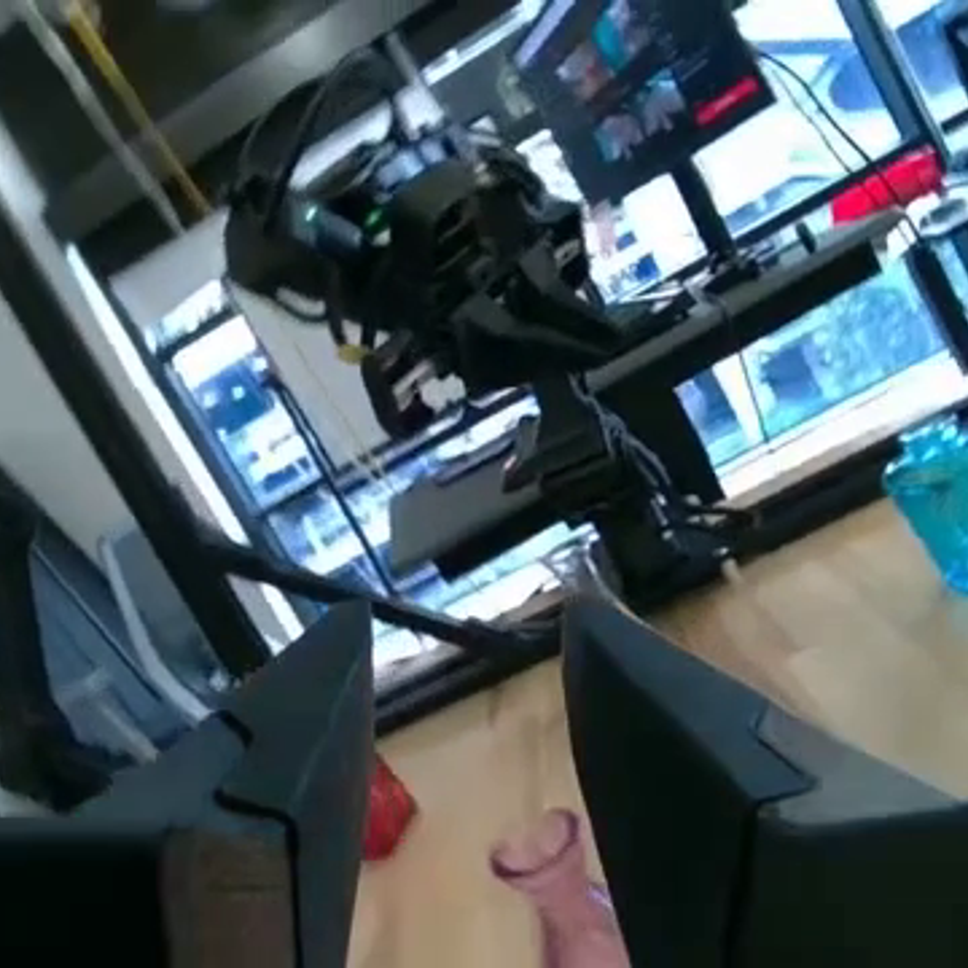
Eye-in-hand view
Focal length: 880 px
* **offset from gripper axis to the pink bottle-like vase:** Right by 4.5 centimetres, then down by 18.0 centimetres
* **forward distance from the fingertips along the gripper's pointing direction to the pink bottle-like vase:** 15.1 centimetres
